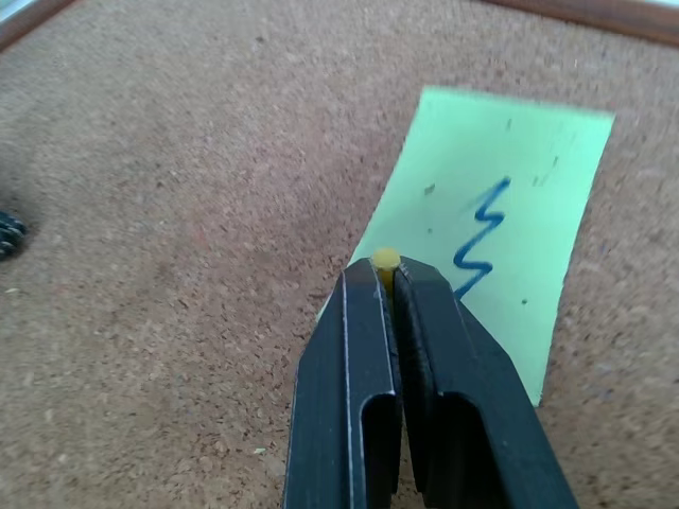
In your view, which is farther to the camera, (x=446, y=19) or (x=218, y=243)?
(x=446, y=19)

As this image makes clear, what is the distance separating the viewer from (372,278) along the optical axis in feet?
0.279

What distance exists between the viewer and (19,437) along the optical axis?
0.103 m

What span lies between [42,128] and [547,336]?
0.628 ft

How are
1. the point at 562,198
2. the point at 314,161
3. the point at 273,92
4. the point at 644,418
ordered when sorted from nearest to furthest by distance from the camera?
the point at 644,418
the point at 562,198
the point at 314,161
the point at 273,92

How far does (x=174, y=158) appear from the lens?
146 millimetres

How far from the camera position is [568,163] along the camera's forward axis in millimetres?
120

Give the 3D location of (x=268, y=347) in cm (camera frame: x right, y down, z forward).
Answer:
(-1.6, 2.4, 10.7)

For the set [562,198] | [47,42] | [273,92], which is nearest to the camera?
[562,198]

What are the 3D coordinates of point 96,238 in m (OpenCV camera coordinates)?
(-0.076, -0.005, 0.133)

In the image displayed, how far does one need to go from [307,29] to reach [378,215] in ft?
0.333

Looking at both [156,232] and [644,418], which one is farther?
[156,232]

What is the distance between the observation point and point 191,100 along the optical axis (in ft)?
0.528

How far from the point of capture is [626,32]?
0.147 metres

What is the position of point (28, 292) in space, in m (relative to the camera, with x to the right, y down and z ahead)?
(-0.092, 0.012, 0.126)

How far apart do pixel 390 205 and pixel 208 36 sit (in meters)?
0.123

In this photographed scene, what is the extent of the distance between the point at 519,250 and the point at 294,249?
2.40 inches

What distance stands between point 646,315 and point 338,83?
0.394ft

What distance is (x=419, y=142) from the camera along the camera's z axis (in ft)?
0.437

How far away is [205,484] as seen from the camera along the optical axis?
0.304ft

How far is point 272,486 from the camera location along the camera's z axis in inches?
3.57

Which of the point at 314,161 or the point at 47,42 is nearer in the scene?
the point at 314,161

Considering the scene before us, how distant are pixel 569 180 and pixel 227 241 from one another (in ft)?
0.328
